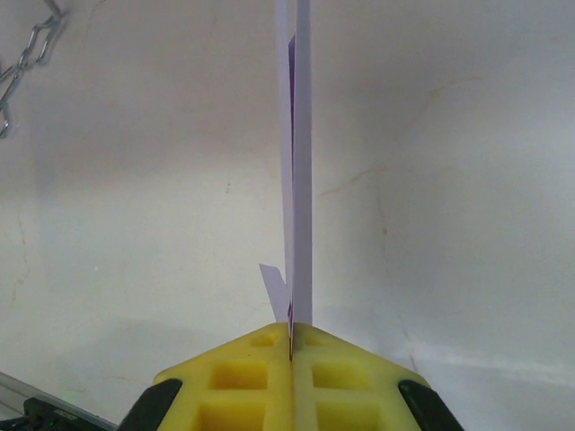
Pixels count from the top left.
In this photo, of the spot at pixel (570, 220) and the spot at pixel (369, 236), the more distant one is the spot at pixel (369, 236).
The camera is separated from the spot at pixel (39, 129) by 39.9cm.
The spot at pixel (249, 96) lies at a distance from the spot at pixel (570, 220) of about 19.1cm.
